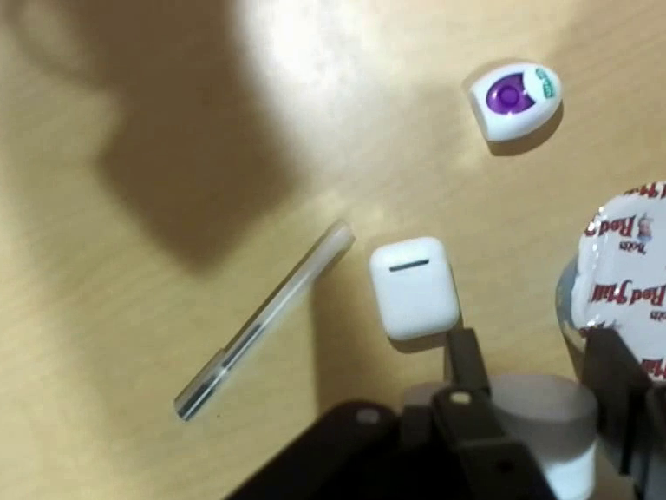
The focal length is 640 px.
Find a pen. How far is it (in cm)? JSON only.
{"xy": [262, 322], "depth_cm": 36.3}
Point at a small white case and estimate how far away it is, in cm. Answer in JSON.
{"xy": [415, 289], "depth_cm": 34.2}
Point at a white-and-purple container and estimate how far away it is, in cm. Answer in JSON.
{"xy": [516, 103], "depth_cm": 34.7}
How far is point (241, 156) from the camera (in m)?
0.370
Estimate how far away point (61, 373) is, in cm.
36.7
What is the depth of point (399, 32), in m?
0.370
